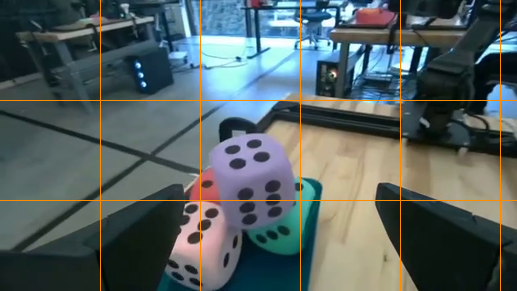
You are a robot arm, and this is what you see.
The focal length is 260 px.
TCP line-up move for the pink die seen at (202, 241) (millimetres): 73 to the left / 137 down
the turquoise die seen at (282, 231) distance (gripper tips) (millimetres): 228
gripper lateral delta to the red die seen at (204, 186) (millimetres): 88 to the left
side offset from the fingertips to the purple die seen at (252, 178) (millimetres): 18 to the left
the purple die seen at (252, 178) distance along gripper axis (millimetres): 132
